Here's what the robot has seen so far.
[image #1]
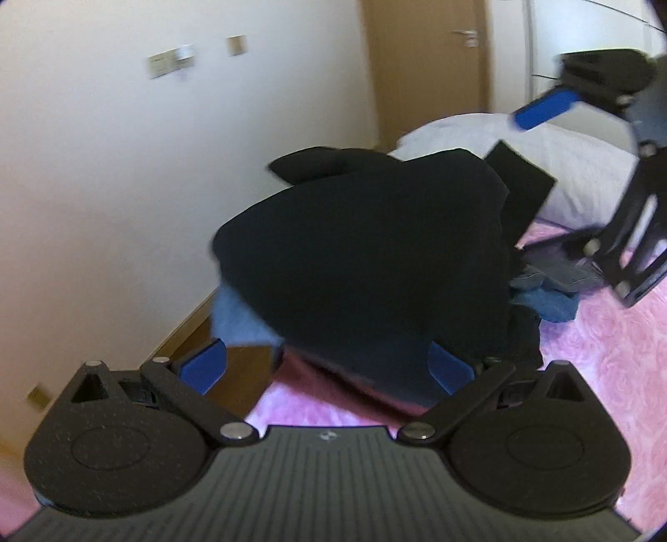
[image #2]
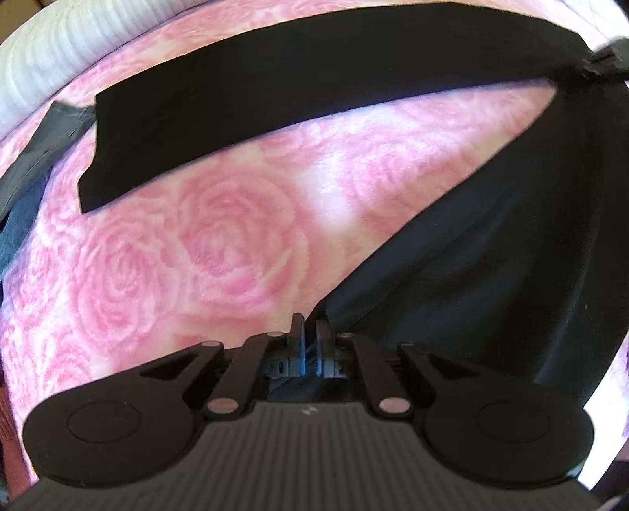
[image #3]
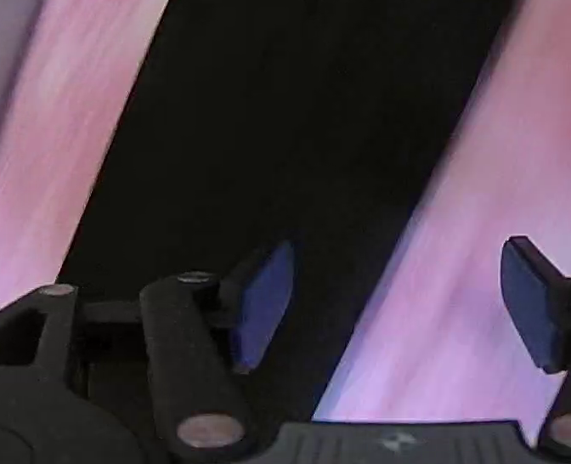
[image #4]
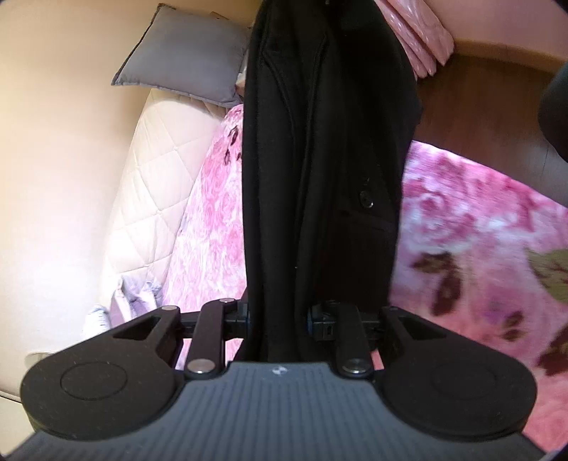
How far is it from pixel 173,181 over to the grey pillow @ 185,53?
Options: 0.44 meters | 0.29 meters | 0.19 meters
0.44 meters

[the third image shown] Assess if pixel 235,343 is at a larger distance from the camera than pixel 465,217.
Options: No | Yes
No

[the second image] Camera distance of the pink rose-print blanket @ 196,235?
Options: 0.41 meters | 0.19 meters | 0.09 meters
0.19 meters

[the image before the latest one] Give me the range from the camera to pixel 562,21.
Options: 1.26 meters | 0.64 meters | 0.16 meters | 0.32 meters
0.16 meters

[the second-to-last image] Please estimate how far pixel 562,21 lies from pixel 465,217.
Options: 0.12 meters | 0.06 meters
0.06 meters

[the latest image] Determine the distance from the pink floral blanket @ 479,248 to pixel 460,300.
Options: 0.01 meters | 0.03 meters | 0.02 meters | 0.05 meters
0.05 meters

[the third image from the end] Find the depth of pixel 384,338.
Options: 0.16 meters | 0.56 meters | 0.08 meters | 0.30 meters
0.16 meters

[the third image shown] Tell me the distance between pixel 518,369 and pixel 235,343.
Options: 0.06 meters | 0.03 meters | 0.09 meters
0.09 meters

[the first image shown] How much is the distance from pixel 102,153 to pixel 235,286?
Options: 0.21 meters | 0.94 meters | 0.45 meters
0.94 meters

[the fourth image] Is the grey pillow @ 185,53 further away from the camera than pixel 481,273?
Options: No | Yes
Yes

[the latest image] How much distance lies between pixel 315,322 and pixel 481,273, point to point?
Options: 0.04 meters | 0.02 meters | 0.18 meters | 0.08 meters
0.18 meters

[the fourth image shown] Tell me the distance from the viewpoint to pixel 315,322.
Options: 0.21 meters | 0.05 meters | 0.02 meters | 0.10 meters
0.10 meters

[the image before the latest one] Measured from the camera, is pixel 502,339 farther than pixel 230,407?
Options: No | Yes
Yes

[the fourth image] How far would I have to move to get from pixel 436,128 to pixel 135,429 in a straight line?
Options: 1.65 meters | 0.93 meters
0.93 meters

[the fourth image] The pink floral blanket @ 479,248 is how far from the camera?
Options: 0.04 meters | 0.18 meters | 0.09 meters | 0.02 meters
0.18 meters

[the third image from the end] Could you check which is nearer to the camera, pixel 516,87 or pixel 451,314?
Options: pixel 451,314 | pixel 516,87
pixel 451,314

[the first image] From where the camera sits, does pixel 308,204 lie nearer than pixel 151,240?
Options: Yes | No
Yes

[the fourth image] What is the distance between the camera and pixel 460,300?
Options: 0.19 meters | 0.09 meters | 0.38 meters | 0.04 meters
0.19 meters

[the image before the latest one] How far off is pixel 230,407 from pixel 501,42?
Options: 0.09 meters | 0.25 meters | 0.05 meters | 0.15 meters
0.15 meters

